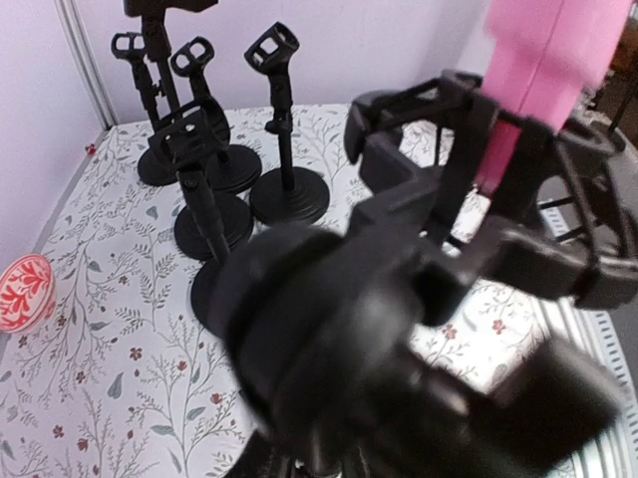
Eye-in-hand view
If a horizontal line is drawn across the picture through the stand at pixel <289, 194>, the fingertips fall below it.
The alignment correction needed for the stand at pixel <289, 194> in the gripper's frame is 3.7 centimeters left and 6.0 centimeters down.
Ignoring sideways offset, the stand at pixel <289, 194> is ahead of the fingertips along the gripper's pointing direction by 37.1 centimeters.
